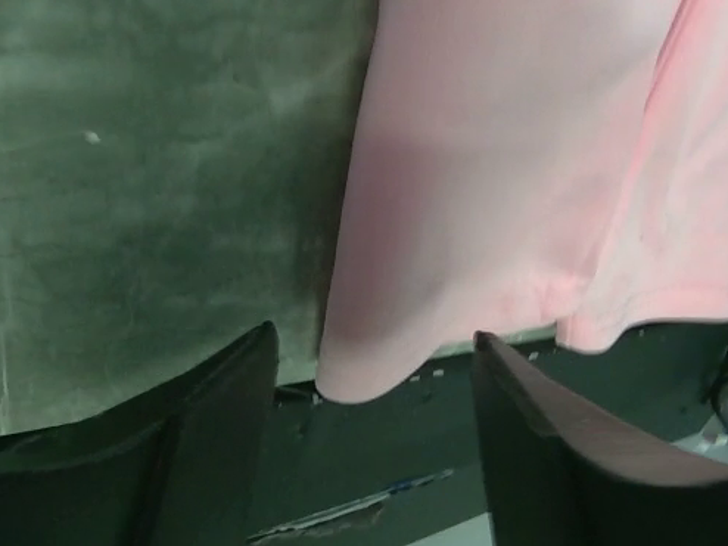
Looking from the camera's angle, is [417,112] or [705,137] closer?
[417,112]

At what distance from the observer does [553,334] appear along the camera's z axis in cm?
24.6

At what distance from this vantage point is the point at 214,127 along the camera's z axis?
0.128m

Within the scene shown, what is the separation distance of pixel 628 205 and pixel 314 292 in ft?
0.422

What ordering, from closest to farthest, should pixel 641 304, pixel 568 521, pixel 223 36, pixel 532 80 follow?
pixel 568 521 < pixel 223 36 < pixel 532 80 < pixel 641 304

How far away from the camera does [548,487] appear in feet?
0.246

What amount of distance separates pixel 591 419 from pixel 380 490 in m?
0.173

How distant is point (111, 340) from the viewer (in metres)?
0.147

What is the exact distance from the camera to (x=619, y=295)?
0.234 meters

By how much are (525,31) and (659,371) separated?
0.853ft

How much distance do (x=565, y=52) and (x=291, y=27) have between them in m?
0.067

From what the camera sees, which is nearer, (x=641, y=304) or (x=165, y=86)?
(x=165, y=86)

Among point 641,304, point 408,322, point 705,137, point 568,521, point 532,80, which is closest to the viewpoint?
point 568,521

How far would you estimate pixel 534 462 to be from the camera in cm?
8.2

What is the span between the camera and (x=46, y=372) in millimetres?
144

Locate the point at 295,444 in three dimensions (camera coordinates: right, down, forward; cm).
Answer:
(-2.3, 5.9, 20.1)

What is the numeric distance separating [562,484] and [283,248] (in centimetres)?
10.3

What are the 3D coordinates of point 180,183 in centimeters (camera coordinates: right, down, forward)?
(-4.1, -2.0, 13.2)

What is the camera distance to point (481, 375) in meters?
0.135

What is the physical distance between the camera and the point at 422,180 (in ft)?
0.476

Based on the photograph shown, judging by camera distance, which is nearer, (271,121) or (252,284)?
(271,121)

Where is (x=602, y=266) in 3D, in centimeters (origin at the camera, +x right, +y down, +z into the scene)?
(9.2, -0.3, 21.8)

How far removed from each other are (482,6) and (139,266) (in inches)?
3.90
